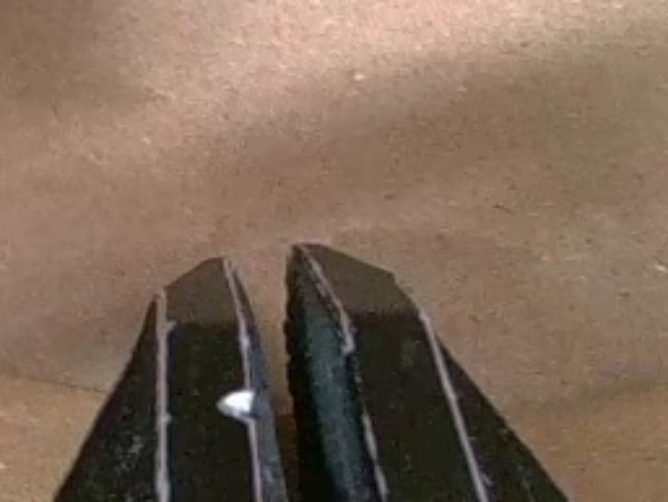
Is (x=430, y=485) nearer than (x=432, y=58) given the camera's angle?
Yes

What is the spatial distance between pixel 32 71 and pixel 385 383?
0.070 m

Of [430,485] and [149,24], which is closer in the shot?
[430,485]

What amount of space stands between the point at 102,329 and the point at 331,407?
0.122 feet

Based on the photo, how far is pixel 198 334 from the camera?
3.10 inches

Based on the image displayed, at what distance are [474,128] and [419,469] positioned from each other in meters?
0.055

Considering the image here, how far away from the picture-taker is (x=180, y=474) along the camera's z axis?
0.069 m

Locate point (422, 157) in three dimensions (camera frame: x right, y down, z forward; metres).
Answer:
(0.009, -0.010, 0.116)

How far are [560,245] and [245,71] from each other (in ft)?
0.133

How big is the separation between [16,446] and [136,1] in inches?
2.29

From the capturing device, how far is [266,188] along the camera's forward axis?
115mm

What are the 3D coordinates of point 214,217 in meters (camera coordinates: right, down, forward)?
(-0.013, -0.004, 0.113)

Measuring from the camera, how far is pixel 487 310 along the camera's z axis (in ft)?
0.355

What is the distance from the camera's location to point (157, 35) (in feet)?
0.407

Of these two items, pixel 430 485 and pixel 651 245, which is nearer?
pixel 430 485

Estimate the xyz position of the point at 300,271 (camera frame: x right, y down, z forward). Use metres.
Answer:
(-0.003, 0.002, 0.091)

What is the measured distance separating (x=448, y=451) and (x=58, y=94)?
71 millimetres

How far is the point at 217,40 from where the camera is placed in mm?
123

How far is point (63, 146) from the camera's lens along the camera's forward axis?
0.118 metres

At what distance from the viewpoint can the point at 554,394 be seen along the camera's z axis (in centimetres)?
10.3

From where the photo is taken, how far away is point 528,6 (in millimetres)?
122
